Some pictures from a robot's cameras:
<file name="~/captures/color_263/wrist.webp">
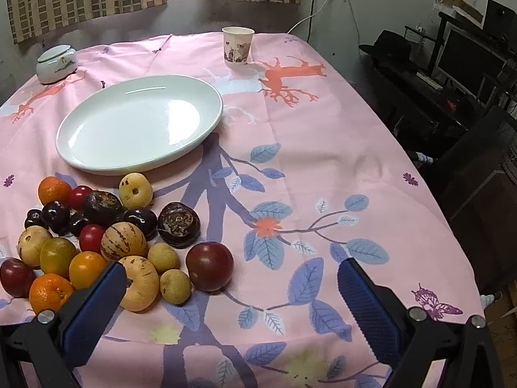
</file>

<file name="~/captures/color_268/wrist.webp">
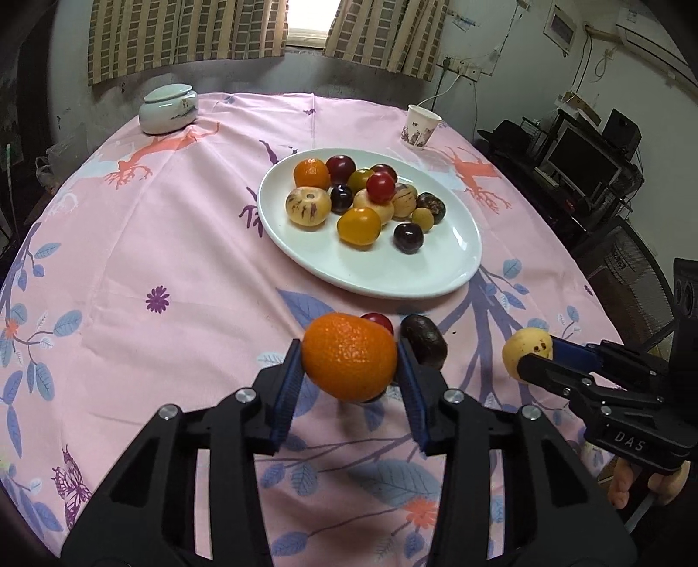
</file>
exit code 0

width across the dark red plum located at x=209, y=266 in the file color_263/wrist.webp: 0.038 m
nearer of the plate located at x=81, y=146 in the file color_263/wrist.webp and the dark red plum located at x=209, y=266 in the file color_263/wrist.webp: the dark red plum
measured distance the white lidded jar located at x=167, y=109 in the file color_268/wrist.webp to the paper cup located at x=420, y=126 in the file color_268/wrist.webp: 0.495 m
